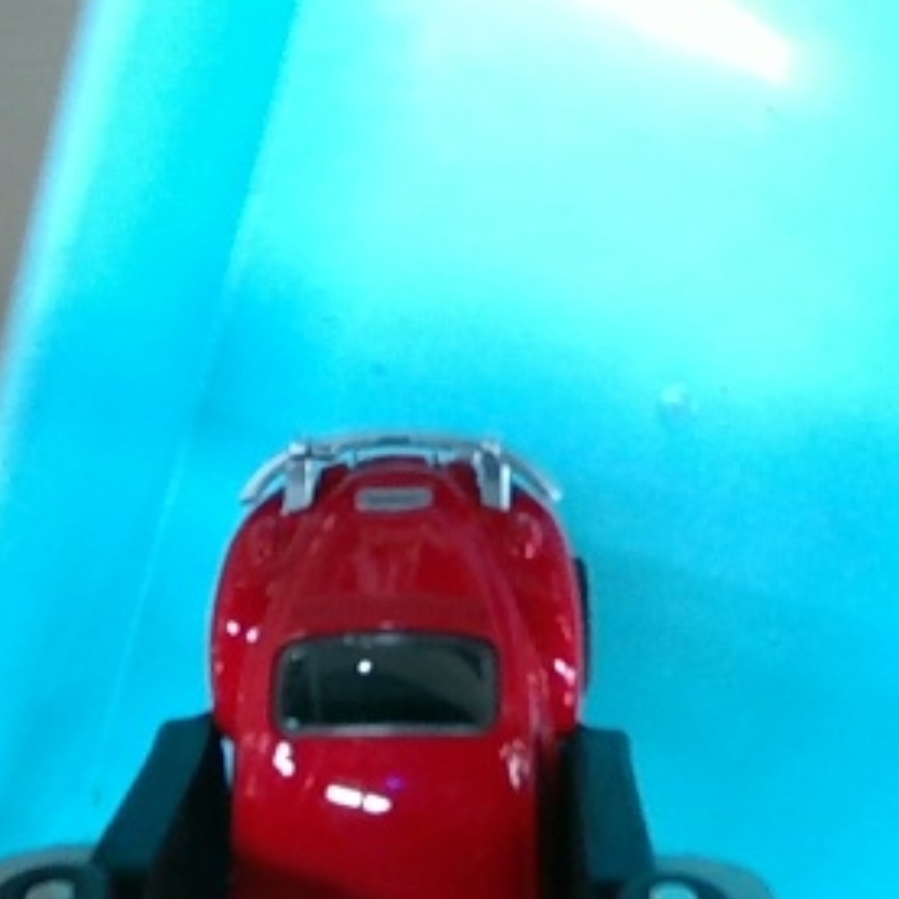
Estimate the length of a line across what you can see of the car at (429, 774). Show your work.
True size: about 3.7 cm
Endpoints: (232, 774), (556, 774)
Apparent size = 556 - 232 = 324 px
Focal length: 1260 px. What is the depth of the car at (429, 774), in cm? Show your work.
Depth = focal length * true size / apparent size = 1260 * 3.7 / 324 = 14.4 cm
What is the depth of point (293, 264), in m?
0.288
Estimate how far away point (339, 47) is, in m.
0.282
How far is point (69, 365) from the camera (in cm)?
21.1
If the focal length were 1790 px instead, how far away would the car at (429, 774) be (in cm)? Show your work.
Depth = focal length * true size / apparent size = 1790 * 3.7 / 324 = 20.4 cm
